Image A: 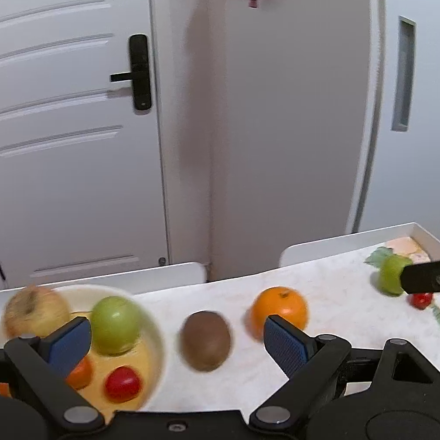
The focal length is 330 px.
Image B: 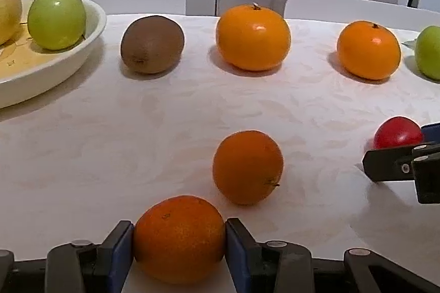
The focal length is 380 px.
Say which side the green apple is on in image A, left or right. Left.
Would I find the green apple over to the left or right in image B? Left.
